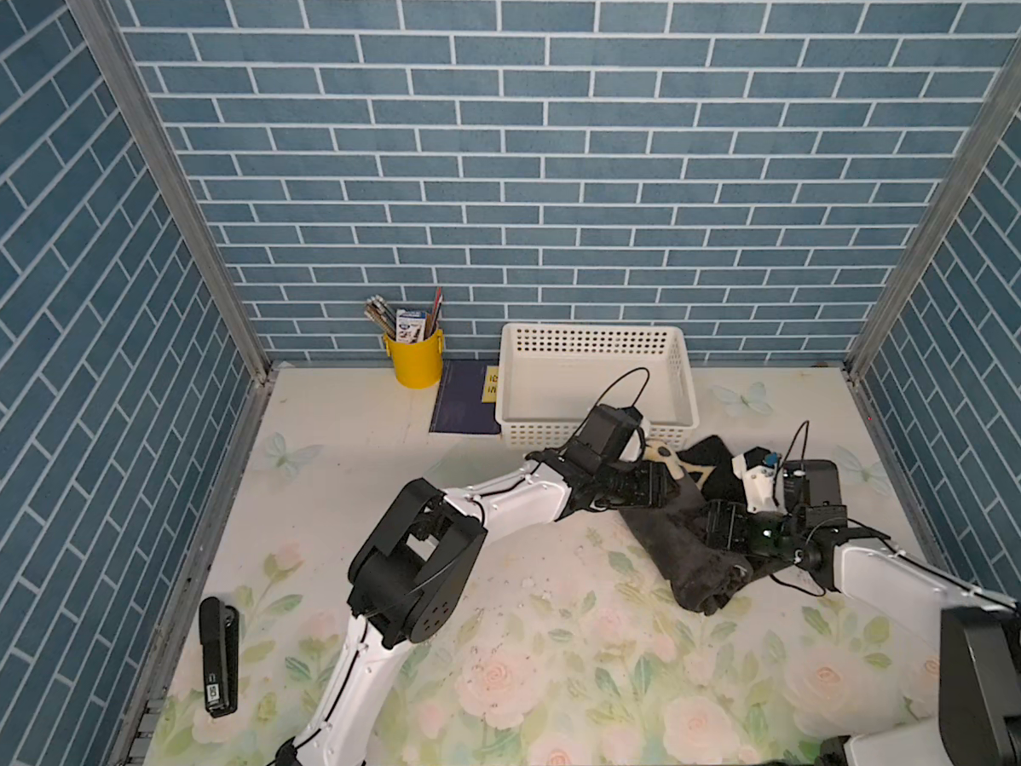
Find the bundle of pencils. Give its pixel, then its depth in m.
(375, 308), 1.074 m
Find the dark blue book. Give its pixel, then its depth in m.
(462, 379), 1.197 m
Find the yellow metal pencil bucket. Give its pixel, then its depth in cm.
(417, 365), 116.5 cm
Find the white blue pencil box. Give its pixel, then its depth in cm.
(411, 325), 107.2 cm
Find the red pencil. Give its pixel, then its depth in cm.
(438, 298), 112.9 cm
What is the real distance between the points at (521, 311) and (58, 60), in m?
0.724
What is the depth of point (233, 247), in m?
1.056
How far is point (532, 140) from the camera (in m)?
0.920
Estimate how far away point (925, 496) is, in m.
1.084
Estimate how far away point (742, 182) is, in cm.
97.7
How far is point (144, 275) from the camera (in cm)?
90.3
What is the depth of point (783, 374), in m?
1.240
